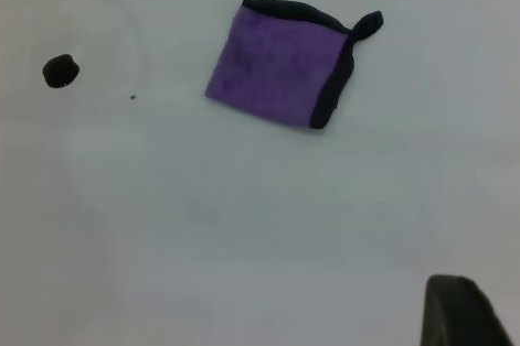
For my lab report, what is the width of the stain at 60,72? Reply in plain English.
Side to side, the width of the stain at 60,72 is about 2.9 centimetres.
